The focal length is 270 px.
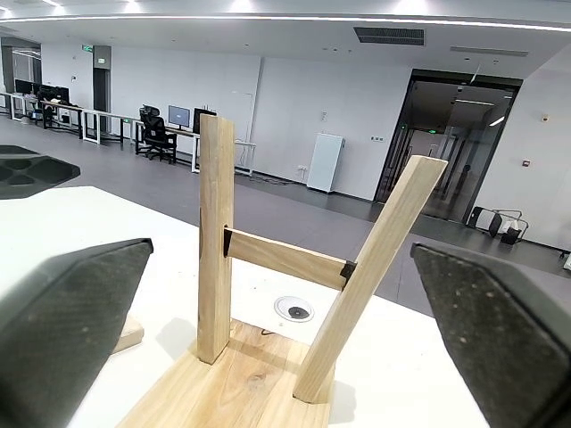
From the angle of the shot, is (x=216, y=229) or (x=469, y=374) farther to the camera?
(x=216, y=229)

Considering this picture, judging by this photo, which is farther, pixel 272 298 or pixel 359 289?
pixel 272 298

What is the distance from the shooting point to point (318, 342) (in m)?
0.219

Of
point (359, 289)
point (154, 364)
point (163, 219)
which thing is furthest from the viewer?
point (163, 219)

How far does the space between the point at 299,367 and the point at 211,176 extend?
0.190 metres

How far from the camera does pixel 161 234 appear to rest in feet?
1.744

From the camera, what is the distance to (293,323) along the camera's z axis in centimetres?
35.4

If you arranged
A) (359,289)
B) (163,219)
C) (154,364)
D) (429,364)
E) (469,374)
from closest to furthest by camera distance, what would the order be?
(469,374)
(359,289)
(154,364)
(429,364)
(163,219)

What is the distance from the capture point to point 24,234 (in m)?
0.434

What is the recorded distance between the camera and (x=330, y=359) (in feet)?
0.710

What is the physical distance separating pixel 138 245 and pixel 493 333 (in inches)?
3.88

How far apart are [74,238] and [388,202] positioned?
19.77 inches

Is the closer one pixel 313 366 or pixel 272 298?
pixel 313 366

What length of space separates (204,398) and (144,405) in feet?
0.138

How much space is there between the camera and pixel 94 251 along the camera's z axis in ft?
0.226

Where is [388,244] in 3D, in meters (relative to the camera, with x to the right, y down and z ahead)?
(0.074, 0.011, 0.192)

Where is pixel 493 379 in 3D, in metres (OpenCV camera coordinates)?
(0.047, 0.033, 0.060)

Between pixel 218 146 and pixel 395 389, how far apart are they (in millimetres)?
294

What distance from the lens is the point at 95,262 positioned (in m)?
0.066

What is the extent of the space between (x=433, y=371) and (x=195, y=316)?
0.288 m

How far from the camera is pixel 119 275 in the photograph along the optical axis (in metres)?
0.076

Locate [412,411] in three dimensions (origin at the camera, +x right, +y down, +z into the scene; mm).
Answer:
(123, 175, 260)

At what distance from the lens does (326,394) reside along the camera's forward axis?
0.233 metres
